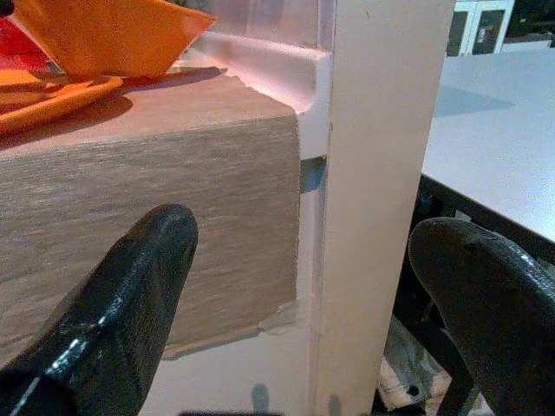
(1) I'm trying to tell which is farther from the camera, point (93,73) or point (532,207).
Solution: Point (93,73)
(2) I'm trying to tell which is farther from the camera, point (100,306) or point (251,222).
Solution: Point (251,222)
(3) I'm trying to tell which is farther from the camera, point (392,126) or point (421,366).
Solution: Point (421,366)
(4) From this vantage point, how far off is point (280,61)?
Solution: Approx. 278 millimetres
